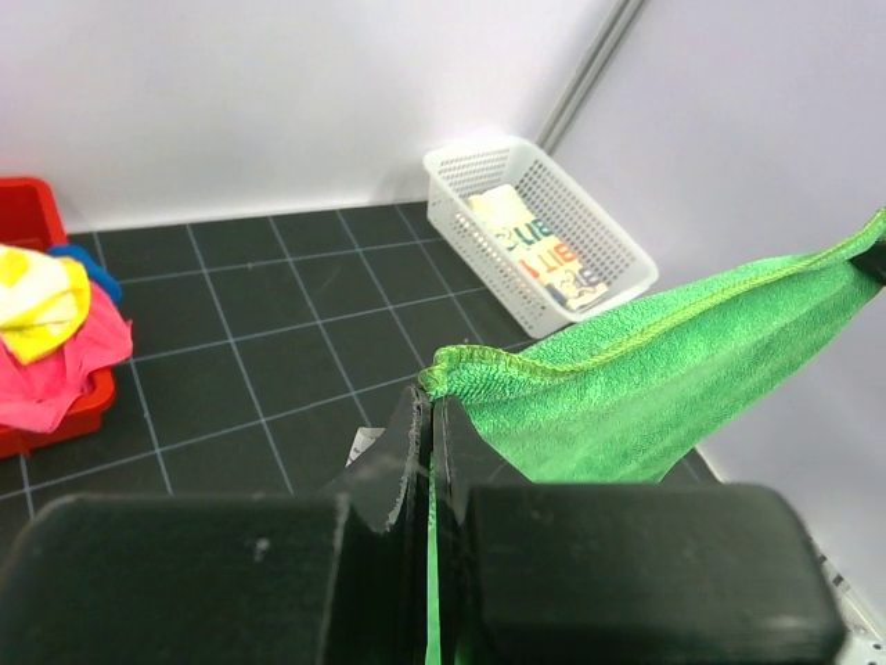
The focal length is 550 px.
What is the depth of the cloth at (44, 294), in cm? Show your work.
Real span ~ 8.6 cm
Edge pixels: (44, 255), (44, 355)
Apparent span = 355 - 255 = 100 px
Distance = focal length * real span / apparent span = 550 * 8.6 / 100 = 47.3 cm
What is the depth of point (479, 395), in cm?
15.4
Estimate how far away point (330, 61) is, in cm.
64.3
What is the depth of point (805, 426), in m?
0.748
